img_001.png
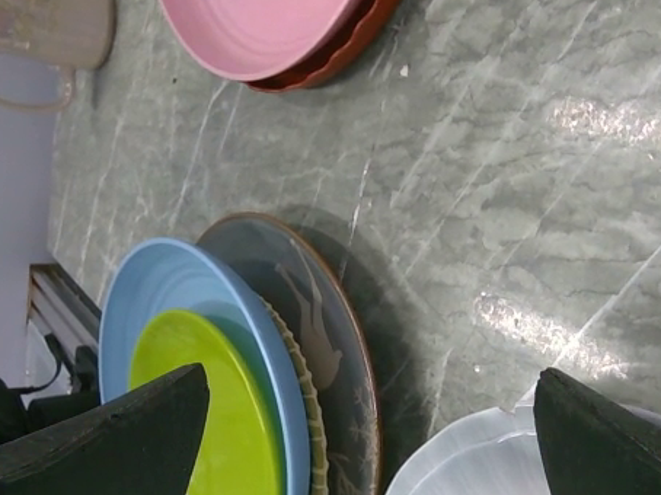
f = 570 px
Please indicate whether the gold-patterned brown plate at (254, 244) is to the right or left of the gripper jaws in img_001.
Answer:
left
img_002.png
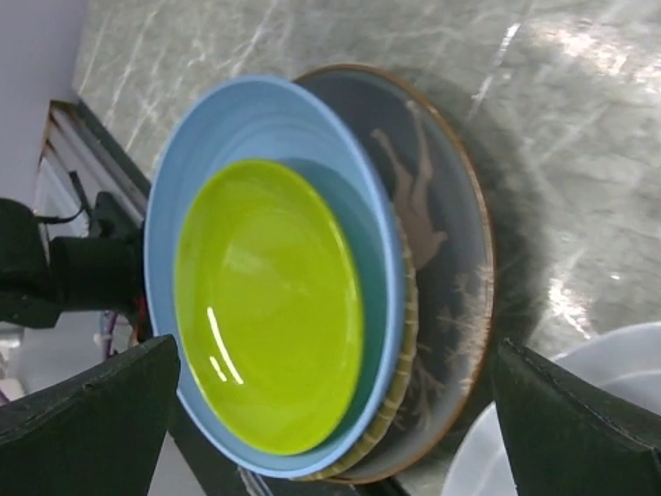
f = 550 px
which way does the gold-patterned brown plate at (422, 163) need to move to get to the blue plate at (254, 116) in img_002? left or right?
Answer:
left
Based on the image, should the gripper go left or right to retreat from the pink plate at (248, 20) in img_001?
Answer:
right
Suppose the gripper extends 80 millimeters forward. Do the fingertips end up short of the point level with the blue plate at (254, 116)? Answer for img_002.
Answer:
yes
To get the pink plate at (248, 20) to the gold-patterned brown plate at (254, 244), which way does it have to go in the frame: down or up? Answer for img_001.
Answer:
down
